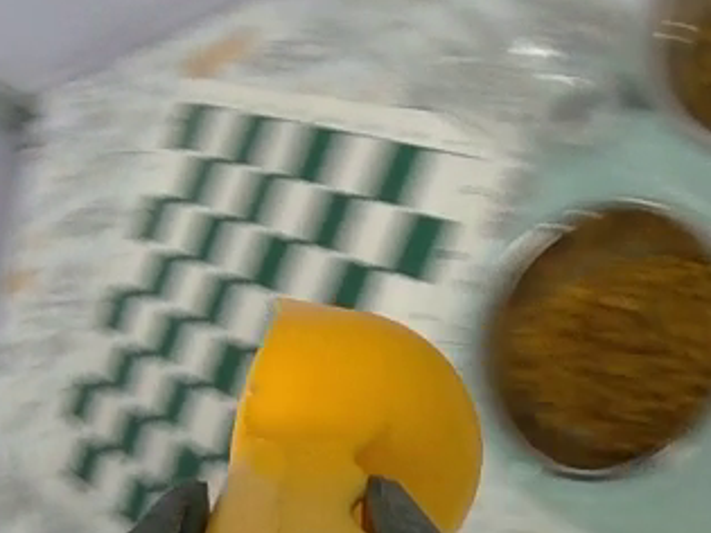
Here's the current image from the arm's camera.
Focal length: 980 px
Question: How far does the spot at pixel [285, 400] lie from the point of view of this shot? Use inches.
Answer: 6.6 in

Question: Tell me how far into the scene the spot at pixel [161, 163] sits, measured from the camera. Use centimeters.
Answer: 75.7 cm

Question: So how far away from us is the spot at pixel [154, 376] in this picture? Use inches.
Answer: 26.7 in

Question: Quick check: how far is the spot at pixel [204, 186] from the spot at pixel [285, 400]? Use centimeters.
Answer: 55.5 cm

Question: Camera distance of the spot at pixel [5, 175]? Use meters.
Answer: 0.965 m

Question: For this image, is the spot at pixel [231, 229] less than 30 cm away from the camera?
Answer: nope

